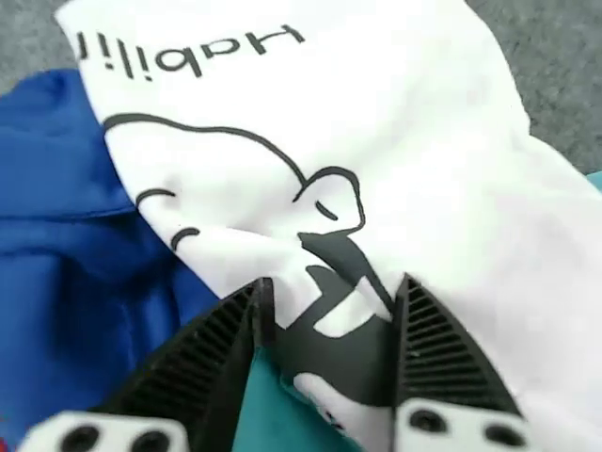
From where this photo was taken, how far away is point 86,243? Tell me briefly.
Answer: From the viewpoint of this photo, point 86,243 is 158mm away.
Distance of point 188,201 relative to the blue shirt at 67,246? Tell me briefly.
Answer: Taking depth into account, the blue shirt at 67,246 and point 188,201 are 48mm apart.
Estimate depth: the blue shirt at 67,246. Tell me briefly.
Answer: The range from the camera to the blue shirt at 67,246 is 156mm.
